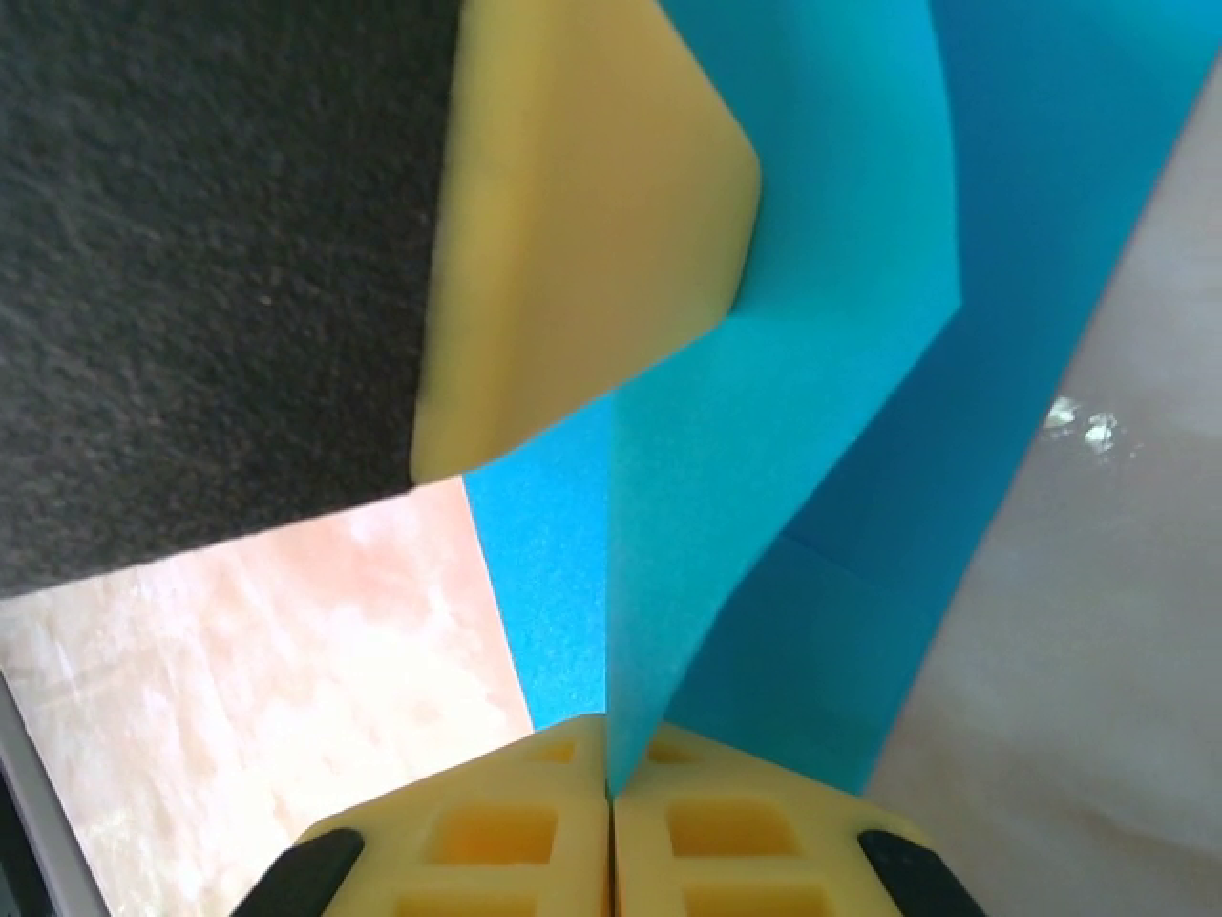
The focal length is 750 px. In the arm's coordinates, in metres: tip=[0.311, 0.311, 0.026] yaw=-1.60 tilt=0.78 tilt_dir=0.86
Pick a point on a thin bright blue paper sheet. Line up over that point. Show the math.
Thin bright blue paper sheet: at (1072, 94)
Where the gripper would land: (691, 713)
Error right in the image ≈ 0.049 m
Error up in the image ≈ 0.073 m
Image right, in the arm's axes = (cos(yaw), sin(yaw)) = (cos(-1.60), sin(-1.60)) = (-0.029, -1.000)
Image up, in the arm's axes = (-sin(yaw), cos(yaw)) = (1.000, -0.029)
Move = error right × image right + error up × image up = 0.049 × (-0.029, -1.000) + 0.073 × (1.000, -0.029) = (0.072, -0.051) m
Goal = tip + move = (0.311, 0.311) + (0.072, -0.051) = (0.383, 0.260) m
Distance to move = √(0.072² + (-0.051)²) = 0.088 m
Lined up to begin with (within 0.02 m)? 0.088 ≥ 0.02, so no
